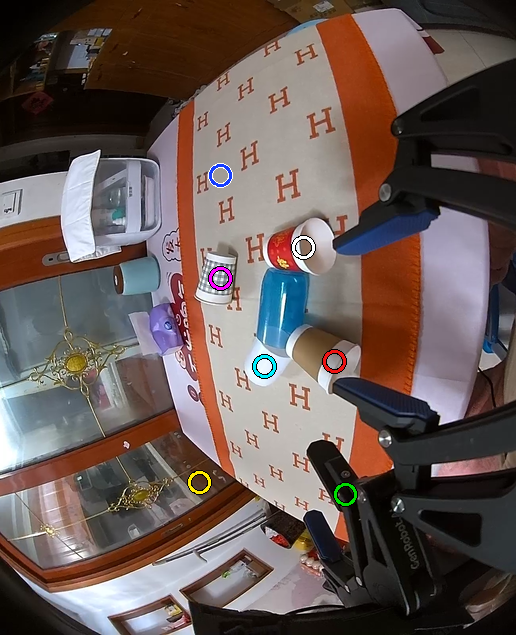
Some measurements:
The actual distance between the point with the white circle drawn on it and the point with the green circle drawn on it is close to twenty-four centimetres.
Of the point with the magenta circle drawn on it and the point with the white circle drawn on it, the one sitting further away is the point with the magenta circle drawn on it.
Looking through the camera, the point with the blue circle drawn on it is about forty-one centimetres away.
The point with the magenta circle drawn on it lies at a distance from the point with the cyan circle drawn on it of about seventeen centimetres.
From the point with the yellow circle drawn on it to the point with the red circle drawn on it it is one hundred fifty-three centimetres.
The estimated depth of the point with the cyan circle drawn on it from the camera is thirty-seven centimetres.
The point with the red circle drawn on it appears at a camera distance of twenty-seven centimetres.
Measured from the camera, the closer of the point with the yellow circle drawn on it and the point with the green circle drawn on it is the point with the green circle drawn on it.
